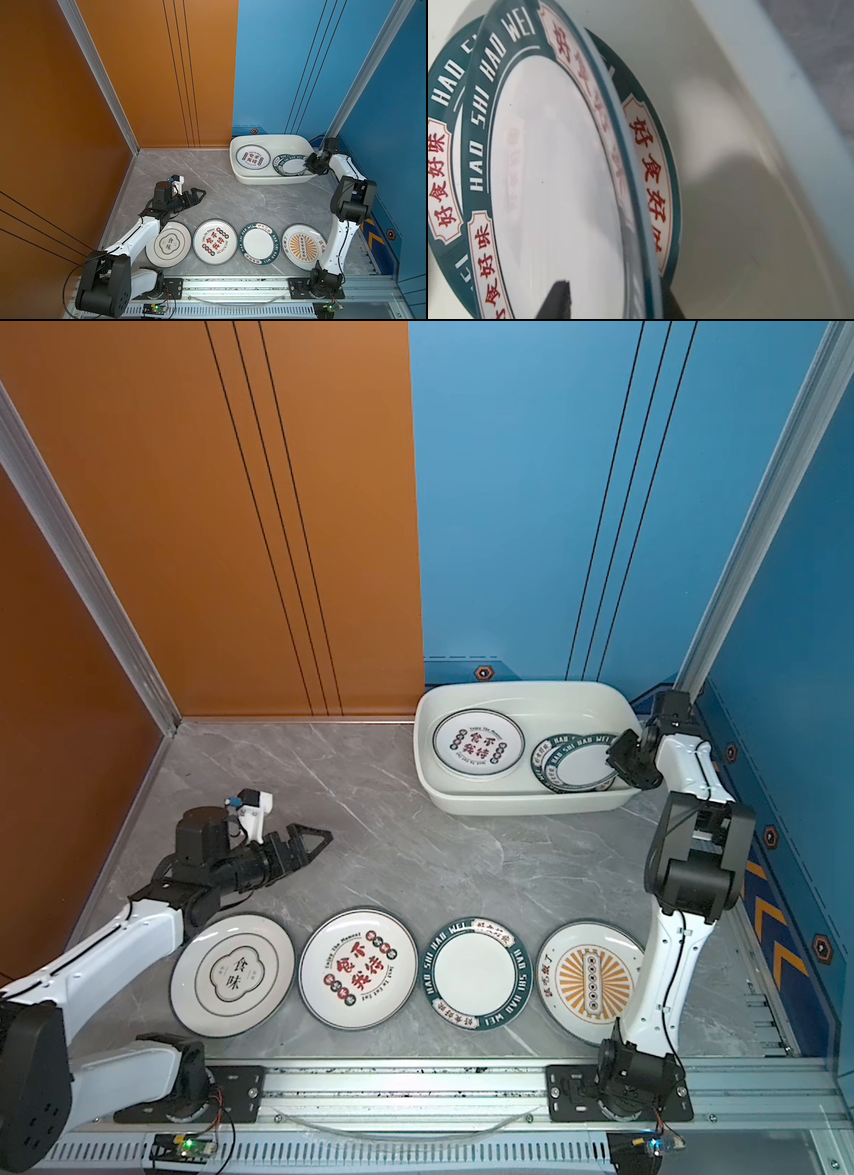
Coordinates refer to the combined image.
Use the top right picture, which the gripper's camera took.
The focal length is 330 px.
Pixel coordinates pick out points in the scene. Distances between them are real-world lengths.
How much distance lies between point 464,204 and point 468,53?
0.279 feet

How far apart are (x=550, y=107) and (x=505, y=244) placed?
85mm

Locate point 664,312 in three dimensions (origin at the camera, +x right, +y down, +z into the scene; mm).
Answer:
(5, 33, 84)

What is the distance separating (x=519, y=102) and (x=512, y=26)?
3.5 centimetres

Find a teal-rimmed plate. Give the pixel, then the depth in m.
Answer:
[440, 110], 0.192 m

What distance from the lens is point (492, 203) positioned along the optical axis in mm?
186

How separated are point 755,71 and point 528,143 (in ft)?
0.431

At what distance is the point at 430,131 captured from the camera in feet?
0.650

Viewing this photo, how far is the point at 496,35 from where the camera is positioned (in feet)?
0.496

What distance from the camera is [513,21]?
139 millimetres

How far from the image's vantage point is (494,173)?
0.180 m

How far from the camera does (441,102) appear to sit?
0.189m

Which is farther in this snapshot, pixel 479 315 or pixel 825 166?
pixel 479 315

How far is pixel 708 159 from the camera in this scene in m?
0.155

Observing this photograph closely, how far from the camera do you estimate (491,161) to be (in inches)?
7.05

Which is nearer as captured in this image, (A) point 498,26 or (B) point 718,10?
(B) point 718,10

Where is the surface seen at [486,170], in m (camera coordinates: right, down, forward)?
(-0.088, 0.005, 0.182)

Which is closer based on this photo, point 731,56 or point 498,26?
point 731,56
